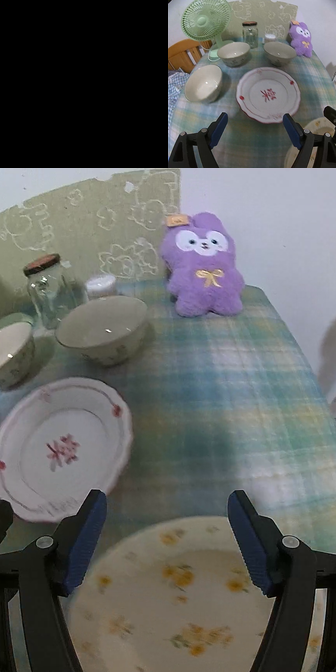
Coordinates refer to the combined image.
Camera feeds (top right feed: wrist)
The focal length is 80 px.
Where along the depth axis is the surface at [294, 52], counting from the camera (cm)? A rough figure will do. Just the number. 27
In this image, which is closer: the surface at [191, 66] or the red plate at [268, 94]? red plate at [268, 94]
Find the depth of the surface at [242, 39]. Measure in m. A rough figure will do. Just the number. 0.48
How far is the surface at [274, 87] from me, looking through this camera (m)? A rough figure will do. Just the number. 0.25
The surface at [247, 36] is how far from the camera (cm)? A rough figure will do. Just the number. 34
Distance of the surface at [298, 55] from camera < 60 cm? Yes
